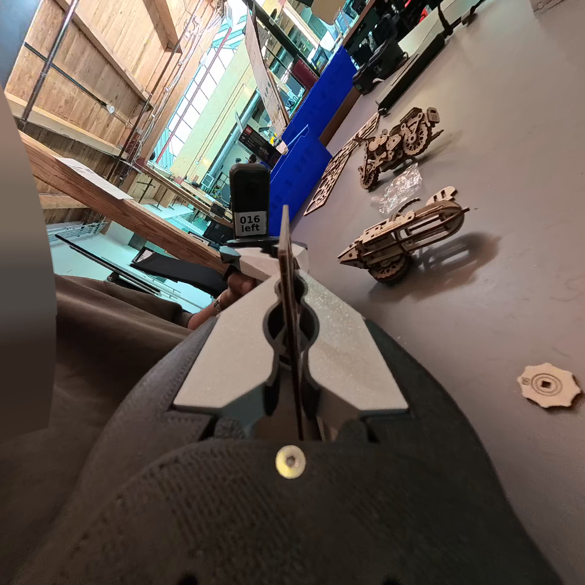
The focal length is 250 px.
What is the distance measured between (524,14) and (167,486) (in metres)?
0.52

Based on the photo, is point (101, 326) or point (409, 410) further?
point (101, 326)

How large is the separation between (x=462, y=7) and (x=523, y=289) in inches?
24.61

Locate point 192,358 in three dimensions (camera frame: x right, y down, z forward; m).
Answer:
(-0.032, 0.021, 0.077)

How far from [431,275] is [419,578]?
200mm

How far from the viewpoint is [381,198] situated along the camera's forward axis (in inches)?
12.66

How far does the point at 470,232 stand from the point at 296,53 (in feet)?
5.88

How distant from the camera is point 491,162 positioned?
0.698 ft

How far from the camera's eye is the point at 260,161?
1.35 metres

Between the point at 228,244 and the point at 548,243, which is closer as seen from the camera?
the point at 548,243

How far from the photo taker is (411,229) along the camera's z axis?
0.22 metres

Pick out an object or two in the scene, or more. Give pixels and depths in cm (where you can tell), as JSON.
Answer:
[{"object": "clear plastic bag", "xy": [398, 189]}, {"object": "wooden motorcycle model", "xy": [398, 145], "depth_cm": 31.5}, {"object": "small wooden gear disc", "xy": [549, 389], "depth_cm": 11.3}, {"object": "sheet", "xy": [286, 250], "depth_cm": 10.4}, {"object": "blue bin", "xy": [313, 126]}]

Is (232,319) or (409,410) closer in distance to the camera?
(409,410)

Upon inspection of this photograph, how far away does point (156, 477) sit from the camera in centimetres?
4.8

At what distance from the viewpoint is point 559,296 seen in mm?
129

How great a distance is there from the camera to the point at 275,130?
4.424ft

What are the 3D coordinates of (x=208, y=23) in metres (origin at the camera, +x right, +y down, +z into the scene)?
(-1.648, -5.309, 4.835)

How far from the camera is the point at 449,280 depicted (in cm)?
18.7
